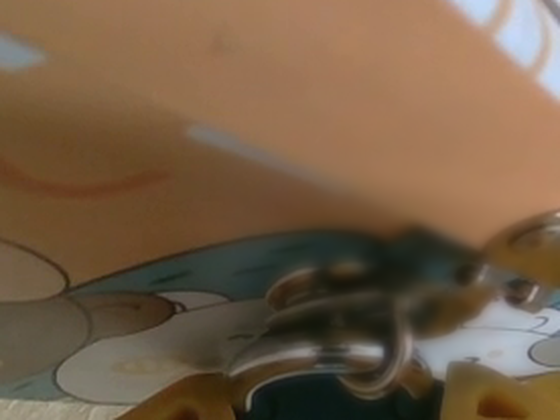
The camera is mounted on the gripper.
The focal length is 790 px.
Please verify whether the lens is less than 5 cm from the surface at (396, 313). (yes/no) No.
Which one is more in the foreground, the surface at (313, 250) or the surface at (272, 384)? The surface at (313, 250).
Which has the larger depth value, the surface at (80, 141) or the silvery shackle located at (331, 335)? The silvery shackle located at (331, 335).
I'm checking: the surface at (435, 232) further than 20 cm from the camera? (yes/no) No.
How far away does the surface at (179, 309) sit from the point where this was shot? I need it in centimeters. 8.4 cm.
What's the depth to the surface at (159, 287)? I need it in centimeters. 7.7 cm.
